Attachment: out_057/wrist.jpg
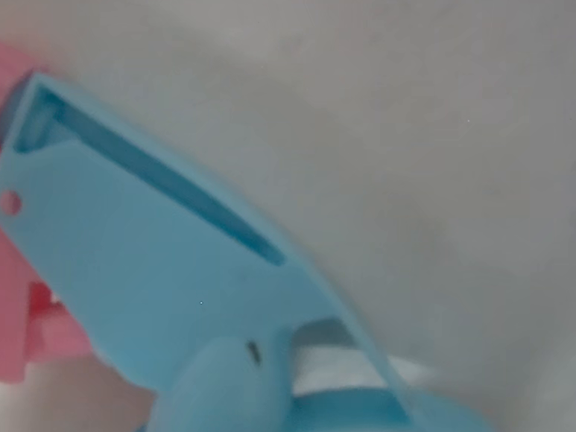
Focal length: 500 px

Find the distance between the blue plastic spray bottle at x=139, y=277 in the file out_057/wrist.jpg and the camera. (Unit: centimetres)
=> 7.2
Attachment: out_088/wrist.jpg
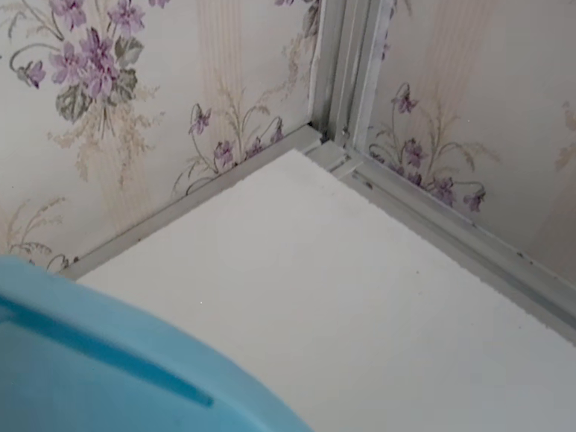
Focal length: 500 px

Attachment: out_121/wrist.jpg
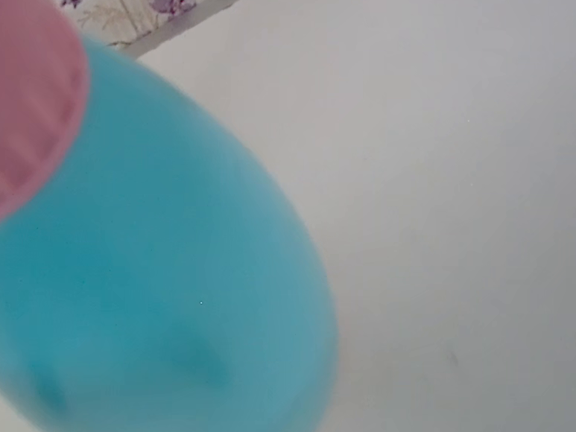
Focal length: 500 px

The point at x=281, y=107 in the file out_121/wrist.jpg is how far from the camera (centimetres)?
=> 22.5
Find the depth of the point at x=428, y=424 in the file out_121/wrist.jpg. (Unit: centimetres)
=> 16.5
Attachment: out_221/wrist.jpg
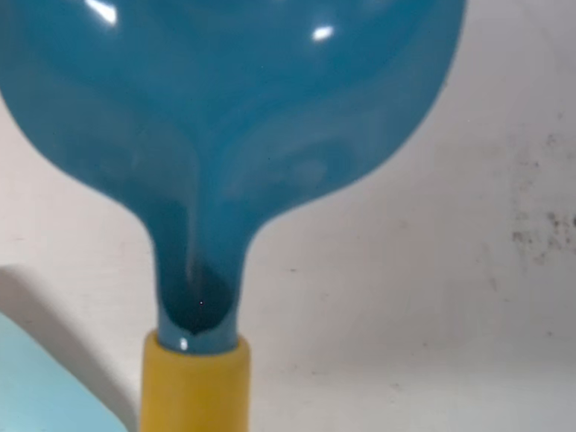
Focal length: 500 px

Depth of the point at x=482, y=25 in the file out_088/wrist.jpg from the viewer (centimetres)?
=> 40.3
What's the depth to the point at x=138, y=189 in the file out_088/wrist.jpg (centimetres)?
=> 39.5
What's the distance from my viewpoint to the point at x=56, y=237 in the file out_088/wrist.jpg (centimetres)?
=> 35.8
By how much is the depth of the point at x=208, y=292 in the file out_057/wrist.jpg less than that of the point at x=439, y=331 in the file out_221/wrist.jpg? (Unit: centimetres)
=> 11.0
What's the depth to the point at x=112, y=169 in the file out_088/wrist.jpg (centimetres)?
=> 36.9
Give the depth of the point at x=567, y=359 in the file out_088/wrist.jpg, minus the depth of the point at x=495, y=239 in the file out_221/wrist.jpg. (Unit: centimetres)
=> 14.1
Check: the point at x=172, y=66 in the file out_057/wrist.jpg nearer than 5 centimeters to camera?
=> No.
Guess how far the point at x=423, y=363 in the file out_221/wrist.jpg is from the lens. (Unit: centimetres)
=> 18.1
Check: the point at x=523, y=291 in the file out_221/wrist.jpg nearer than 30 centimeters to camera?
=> Yes.
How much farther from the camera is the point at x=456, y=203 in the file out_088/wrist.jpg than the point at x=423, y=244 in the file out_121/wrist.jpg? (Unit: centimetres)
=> 29.0
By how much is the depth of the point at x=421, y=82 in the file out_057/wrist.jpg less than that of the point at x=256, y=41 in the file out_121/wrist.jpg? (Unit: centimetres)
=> 17.3
